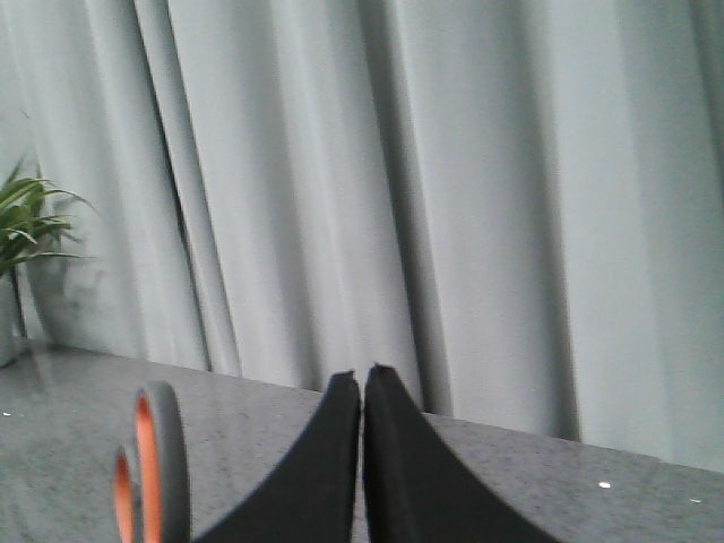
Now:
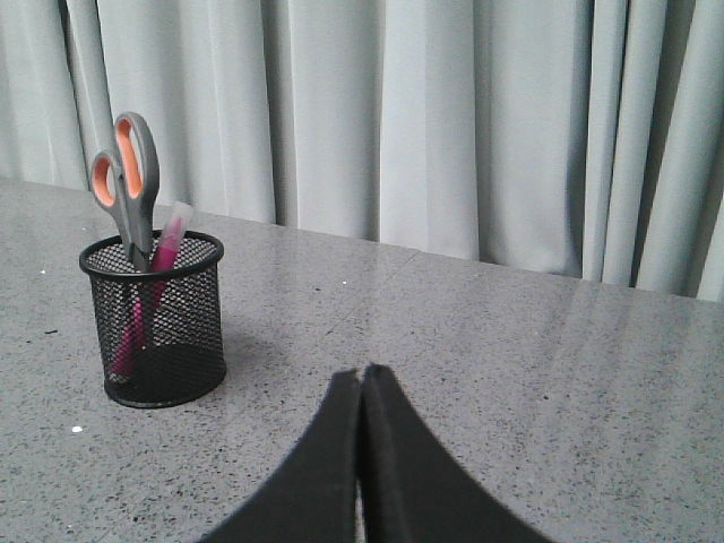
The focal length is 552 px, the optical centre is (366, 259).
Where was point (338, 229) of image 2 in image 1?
[515, 419]
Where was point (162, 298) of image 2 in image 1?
out of view
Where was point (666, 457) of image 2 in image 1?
out of view
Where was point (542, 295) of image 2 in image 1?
out of view
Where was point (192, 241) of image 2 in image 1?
out of view
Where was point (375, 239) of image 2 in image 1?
[574, 431]
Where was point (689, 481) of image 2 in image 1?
out of view
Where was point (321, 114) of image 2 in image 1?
[472, 263]
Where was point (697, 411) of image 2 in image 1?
out of view
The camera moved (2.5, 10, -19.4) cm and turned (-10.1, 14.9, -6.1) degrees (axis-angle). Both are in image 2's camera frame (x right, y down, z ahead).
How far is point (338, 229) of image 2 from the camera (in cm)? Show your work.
In image 1: (515, 419)
Lens distortion: small
With the camera's turn undone = (515, 419) rotated by (10.1, -14.9, 6.1) degrees = (354, 320)
Disparity in y = 320 - 229 = 91 px
Pixels from centre = 320 - 259 = 61 px
Depth = (focal length × move down - pixels from centre × move ahead) / disparity = (552 × 10 - 61 × (-19.4)) / 91 = (5520 - (-1183.4)) / 91 = 6703.4 / 91 = 73.7 cm
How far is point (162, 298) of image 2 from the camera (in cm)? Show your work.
In image 1: out of view, so can't triangulate
Depth by eye ≈ 33.6 cm
